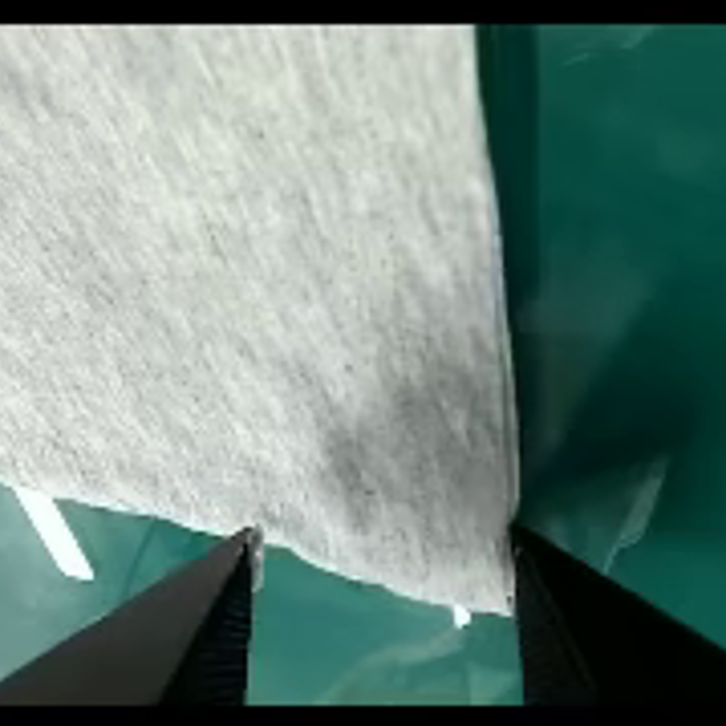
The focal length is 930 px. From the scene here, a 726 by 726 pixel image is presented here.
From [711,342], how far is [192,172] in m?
0.086

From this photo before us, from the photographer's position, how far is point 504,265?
0.147 meters

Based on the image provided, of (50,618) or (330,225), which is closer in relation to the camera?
(330,225)

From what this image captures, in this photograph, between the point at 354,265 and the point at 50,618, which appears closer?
the point at 354,265

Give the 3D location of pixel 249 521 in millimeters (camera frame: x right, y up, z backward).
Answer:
(-26, -36, -210)

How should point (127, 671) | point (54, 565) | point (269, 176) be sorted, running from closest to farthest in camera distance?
1. point (127, 671)
2. point (269, 176)
3. point (54, 565)

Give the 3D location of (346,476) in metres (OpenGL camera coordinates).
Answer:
(-0.003, -0.023, -0.189)

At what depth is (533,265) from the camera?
0.476ft

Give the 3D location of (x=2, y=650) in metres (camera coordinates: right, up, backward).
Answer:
(-0.122, -0.098, -0.307)

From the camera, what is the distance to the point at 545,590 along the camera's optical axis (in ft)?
0.498

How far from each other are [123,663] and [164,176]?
0.080 meters

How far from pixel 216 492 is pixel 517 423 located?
7.5cm

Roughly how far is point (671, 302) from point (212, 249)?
75 mm

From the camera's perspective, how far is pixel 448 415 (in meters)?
0.169

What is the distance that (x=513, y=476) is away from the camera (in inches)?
6.82

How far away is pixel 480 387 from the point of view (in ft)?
0.533

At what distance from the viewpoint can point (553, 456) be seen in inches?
6.59

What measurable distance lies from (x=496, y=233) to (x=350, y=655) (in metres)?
0.147

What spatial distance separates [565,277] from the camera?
0.475 ft

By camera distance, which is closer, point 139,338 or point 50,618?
point 139,338

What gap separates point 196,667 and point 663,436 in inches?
3.38

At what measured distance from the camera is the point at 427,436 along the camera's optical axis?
17.4cm

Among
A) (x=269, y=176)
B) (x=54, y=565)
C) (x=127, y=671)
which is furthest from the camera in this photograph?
(x=54, y=565)
